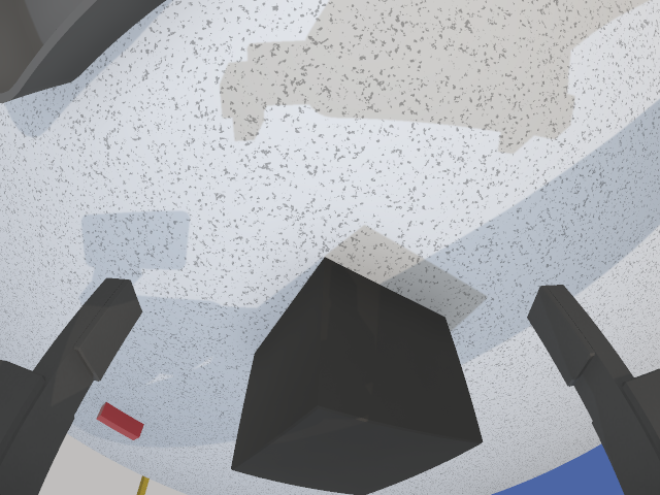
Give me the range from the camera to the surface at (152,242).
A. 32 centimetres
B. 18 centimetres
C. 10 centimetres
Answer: B
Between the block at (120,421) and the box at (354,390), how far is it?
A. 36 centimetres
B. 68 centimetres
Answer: A
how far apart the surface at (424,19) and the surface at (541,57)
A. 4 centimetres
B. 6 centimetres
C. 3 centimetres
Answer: B
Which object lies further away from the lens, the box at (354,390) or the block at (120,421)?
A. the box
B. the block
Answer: B
